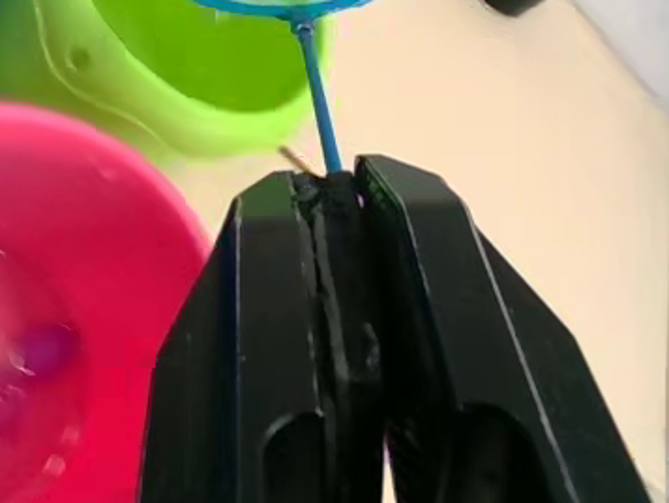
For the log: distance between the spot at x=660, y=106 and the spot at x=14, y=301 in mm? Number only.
690
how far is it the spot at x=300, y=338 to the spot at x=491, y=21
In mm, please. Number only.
521
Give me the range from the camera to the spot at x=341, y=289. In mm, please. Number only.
72
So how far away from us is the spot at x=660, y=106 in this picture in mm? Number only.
745
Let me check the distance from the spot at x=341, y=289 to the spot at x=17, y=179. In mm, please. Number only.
157
